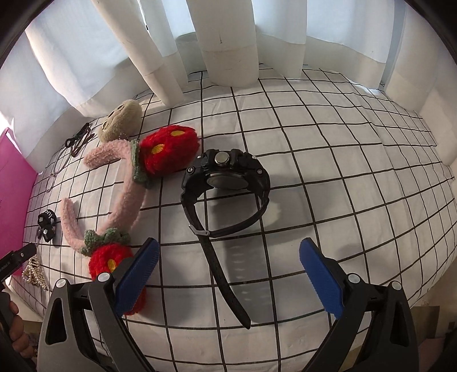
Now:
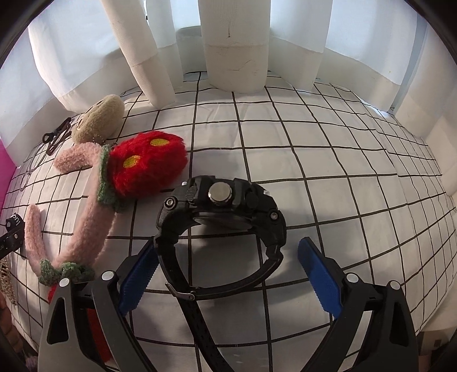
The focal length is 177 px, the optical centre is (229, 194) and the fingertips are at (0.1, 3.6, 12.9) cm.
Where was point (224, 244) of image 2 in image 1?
[231, 202]
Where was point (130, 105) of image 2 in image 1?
[145, 106]
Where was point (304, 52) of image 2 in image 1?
[287, 45]
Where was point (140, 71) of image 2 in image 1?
[152, 78]
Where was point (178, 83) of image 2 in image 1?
[184, 84]
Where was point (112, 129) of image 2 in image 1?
[133, 128]
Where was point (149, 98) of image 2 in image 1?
[161, 99]
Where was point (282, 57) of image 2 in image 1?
[271, 51]
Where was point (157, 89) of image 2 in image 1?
[168, 91]
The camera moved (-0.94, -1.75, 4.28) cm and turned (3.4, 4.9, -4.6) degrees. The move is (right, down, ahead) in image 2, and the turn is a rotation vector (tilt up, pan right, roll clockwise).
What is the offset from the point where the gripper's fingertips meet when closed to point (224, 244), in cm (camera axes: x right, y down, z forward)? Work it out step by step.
Match in image 1: (231, 202)
Lens distortion: small
Without the rotation = (231, 202) rotated by (-3.4, -4.9, 4.6) degrees = (215, 212)
Shift in y = 212 - 244 = -32 px
Pixels from centre = 212 - 194 = 18 px
Depth = (focal length × move down - pixels from centre × move ahead) / shift = (177 × (-1.75) - 18 × 4.28) / (-32) = (-309.75 - 77.04) / (-32) = -386.79 / (-32) = 12.1 cm
Right of the camera = (x - centre x) × depth / focal length = (224 - 229) × 12.1 / 177 = -0.3 cm
Down from the camera = (y - centre y) × depth / focal length = (244 - 194) × 12.1 / 177 = 3.4 cm
Offset = (right, down, depth) - fingertips = (-0.3, 3.4, 12.1) - (0.1, 3.6, 12.9) = (-0.4, -0.2, -0.8) cm
Between the fingers? yes
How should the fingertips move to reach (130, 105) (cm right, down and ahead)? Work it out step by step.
Match in image 1: (145, 106)
Lens distortion: too large to triangulate
Estimated depth ≈ 20.1 cm
Right of the camera ≈ -14.3 cm
Down from the camera ≈ -12.9 cm
Offset = (right, down, depth) - fingertips = (-14.3, -12.9, 20.1) - (0.1, 3.6, 12.9) = (-14.4, -16.5, 7.2) cm
Between the fingers? no
